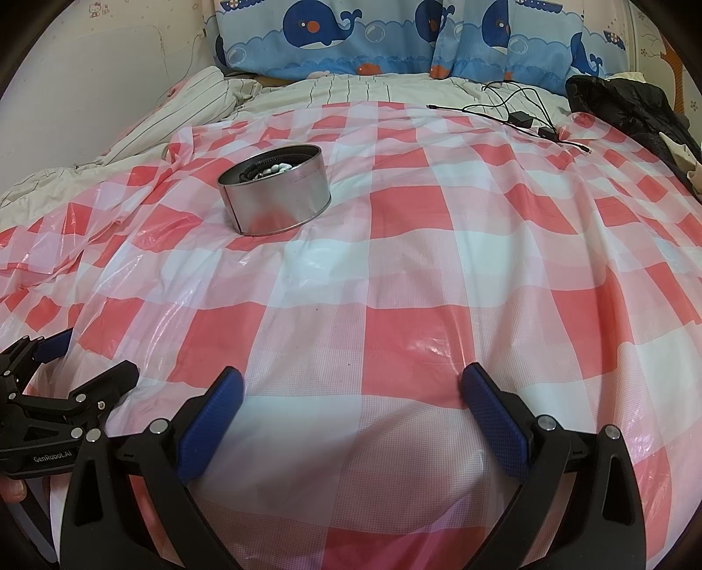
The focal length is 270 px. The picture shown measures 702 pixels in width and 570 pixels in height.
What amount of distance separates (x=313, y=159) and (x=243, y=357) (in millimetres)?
155

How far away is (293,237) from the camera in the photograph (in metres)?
0.19

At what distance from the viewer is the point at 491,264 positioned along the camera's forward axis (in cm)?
14.4

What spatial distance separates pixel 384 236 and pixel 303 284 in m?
0.06

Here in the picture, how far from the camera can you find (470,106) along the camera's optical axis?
492 millimetres

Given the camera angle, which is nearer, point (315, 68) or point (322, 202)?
point (322, 202)

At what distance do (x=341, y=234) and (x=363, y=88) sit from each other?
676mm

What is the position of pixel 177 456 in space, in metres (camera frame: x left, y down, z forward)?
(0.050, 0.047, 0.055)

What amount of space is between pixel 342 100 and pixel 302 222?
0.59 meters

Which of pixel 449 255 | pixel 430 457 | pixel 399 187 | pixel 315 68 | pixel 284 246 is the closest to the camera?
pixel 430 457

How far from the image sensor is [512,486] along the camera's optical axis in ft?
0.22

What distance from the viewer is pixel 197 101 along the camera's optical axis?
52.9 cm

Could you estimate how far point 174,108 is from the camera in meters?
0.49

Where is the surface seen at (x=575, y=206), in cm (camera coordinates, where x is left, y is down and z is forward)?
(-19.1, -7.5, 16.3)

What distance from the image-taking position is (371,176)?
234 millimetres

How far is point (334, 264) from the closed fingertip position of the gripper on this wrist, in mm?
65

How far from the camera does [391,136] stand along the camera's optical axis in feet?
1.05

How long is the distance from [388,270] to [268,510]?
13.4 centimetres

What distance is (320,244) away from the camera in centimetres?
17.5

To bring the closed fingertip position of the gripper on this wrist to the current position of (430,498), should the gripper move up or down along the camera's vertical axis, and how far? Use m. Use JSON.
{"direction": "down", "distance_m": 0.036}

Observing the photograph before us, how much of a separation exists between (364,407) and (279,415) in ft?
0.12

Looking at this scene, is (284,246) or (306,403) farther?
(284,246)

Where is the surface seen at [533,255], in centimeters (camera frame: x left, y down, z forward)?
(-10.6, -2.3, 13.2)

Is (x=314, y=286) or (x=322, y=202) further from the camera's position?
(x=322, y=202)

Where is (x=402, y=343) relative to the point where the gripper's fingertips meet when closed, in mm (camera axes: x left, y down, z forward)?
(-22, -14, -7)

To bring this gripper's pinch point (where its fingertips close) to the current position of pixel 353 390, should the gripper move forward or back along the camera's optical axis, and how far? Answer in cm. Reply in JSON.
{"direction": "back", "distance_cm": 2.1}

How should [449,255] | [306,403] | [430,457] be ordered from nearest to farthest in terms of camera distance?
[430,457] < [306,403] < [449,255]
